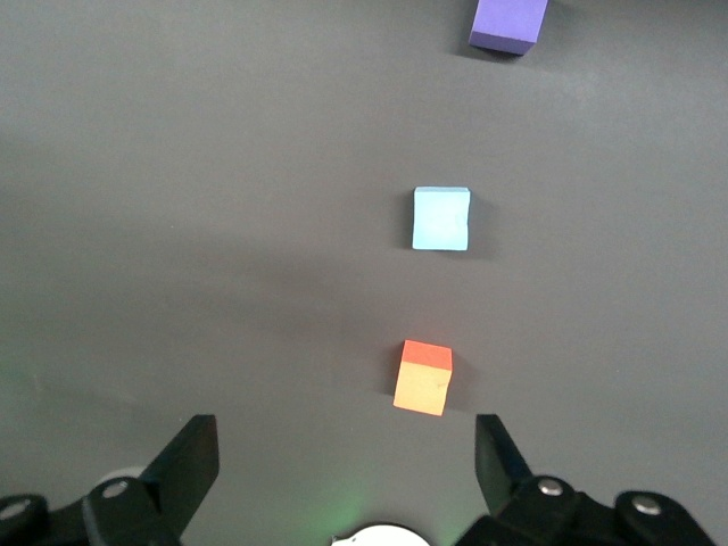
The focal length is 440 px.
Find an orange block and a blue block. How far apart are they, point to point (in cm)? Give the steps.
Orange block: pixel (425, 366), depth ≈ 51.1 cm
Blue block: pixel (440, 207), depth ≈ 46.7 cm
Gap across the image ≈ 17.8 cm
Depth gap = 51.1 − 46.7 = 4.4 cm
Straight-line distance = √(gap across the image² + depth gap²) = √(17.8² + 4.4²) = 18.3 cm
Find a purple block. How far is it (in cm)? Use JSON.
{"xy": [506, 25], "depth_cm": 41.5}
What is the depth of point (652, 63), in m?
0.449
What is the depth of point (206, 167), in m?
0.552
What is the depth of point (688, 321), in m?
0.509
